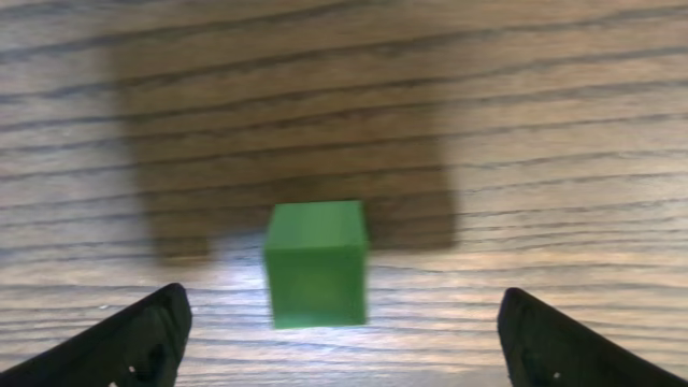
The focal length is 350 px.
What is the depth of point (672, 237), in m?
0.122
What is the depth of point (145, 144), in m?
0.106
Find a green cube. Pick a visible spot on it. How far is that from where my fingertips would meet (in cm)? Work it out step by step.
Where the fingertips would meet: at (343, 305), depth ≈ 9.9 cm
Green cube: at (314, 263), depth ≈ 9.0 cm
Forward = object depth − fingertip depth = 9.0 − 9.9 = -0.9 cm
Right of the fingertips ≈ -0.7 cm
Down from the fingertips ≈ -1.4 cm
Total distance = √(forward² + right² + down²) = √((-0.9)² + (-0.7)² + (-1.4)²) = 1.8 cm
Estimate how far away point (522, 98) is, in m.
0.105
